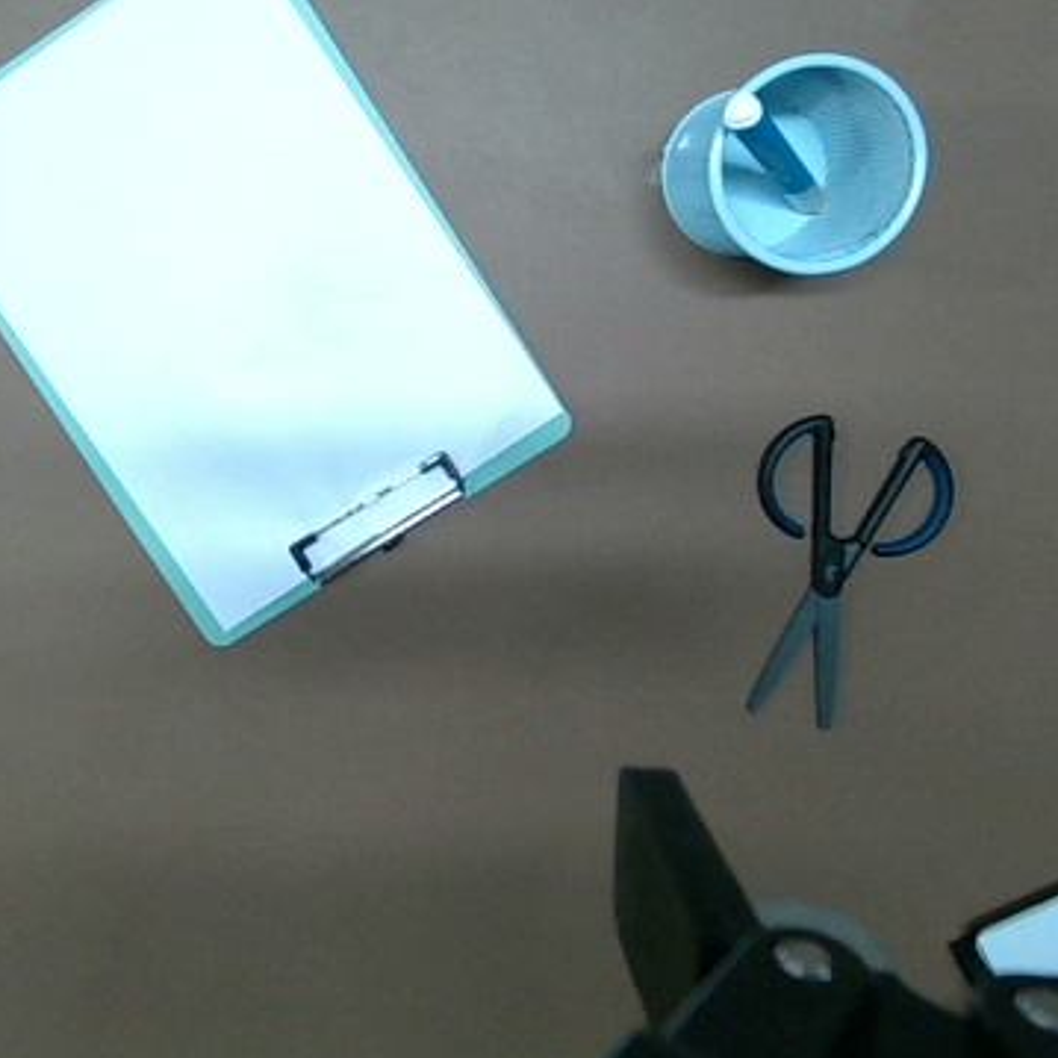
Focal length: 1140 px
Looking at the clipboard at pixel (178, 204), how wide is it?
22.1 cm.
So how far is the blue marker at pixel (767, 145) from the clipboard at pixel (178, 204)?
28.2 cm.
